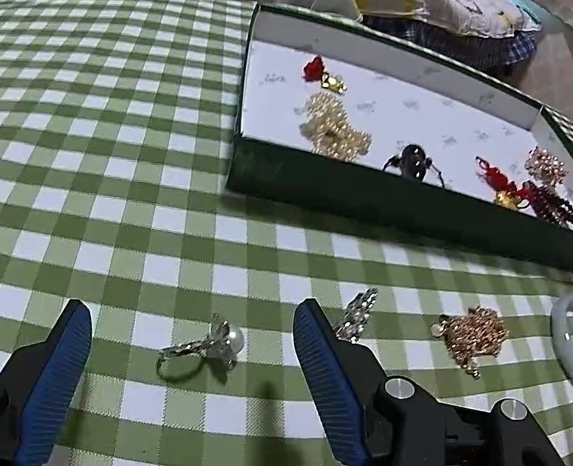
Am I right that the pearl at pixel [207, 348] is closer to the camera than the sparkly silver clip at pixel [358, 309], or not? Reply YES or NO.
YES

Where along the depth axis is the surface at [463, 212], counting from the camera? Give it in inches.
8.3 in

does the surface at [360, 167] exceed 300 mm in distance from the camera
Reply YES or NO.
NO

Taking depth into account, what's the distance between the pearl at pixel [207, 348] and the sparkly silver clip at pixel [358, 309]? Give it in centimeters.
6.5 cm

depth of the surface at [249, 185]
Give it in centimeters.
20.0 cm

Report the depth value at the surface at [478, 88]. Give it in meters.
0.370 m

